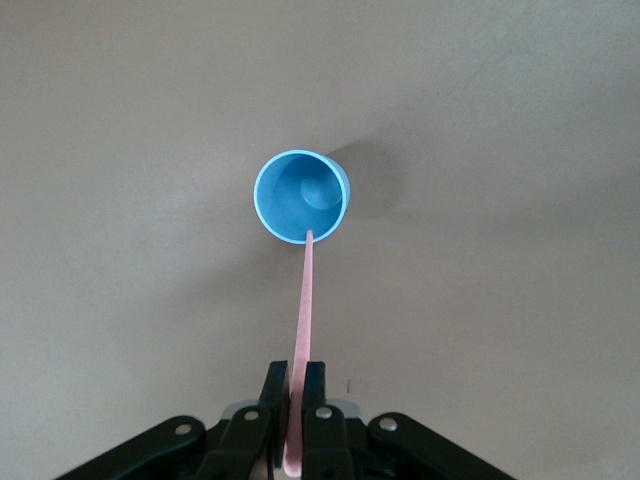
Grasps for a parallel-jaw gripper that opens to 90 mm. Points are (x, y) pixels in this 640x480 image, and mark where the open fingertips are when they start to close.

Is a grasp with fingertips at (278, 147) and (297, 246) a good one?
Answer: Yes

